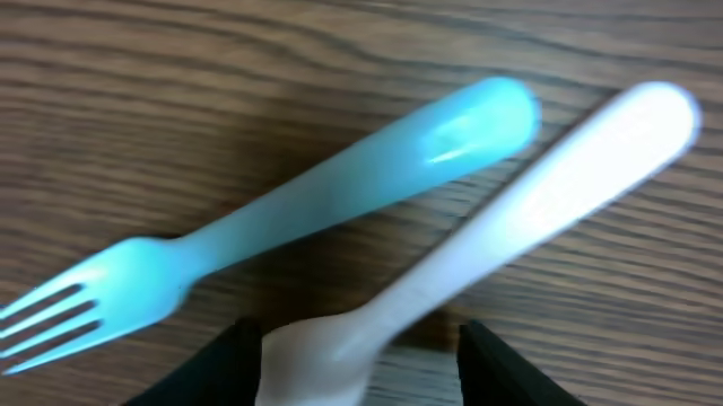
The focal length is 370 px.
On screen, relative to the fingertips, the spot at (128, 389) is lower.
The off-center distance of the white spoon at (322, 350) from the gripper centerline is 1 centimeter to the left.
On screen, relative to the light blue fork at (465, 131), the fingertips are lower.
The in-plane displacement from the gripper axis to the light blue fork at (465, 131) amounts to 3 centimeters to the right and 5 centimeters up.
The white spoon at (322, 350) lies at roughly 10 centimeters from the camera.
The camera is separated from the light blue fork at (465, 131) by 9 centimeters.
